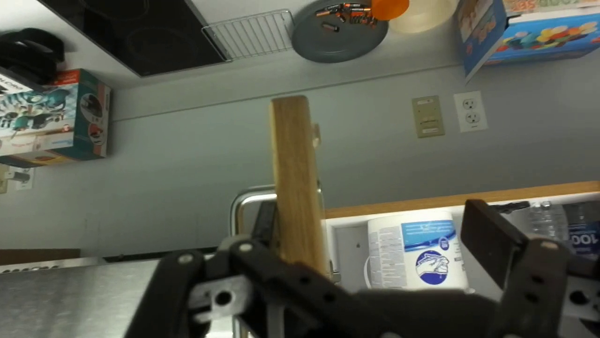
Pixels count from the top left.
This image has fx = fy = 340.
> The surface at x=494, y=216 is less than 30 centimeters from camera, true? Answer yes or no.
Yes.
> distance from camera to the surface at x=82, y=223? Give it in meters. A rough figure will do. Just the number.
1.07
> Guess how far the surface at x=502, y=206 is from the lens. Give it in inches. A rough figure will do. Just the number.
23
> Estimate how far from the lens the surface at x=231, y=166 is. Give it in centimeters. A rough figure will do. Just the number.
102
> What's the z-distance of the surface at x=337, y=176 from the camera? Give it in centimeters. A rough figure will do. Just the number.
96
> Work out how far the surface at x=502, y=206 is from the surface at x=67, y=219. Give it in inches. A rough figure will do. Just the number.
47
